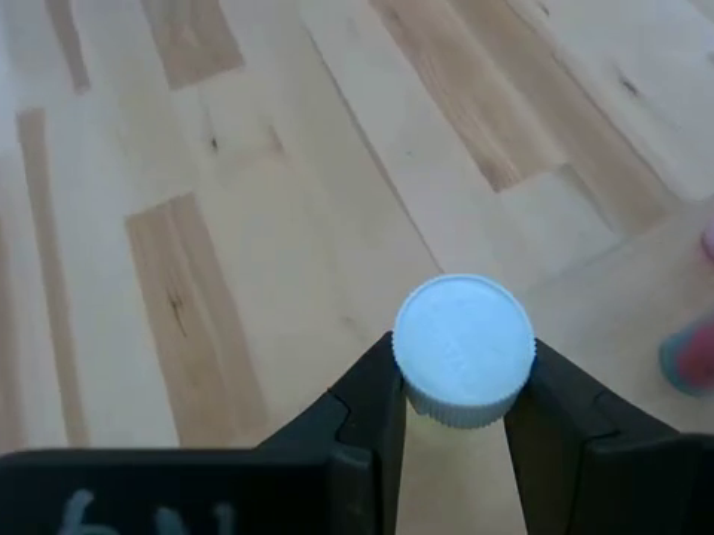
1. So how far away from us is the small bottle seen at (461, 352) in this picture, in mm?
Close to 84 millimetres.
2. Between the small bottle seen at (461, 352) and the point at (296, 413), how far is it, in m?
It's about 0.14 metres.
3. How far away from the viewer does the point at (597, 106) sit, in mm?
254 millimetres.
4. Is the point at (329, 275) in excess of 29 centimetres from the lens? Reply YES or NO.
NO
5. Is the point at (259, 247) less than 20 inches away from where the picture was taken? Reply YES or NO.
YES
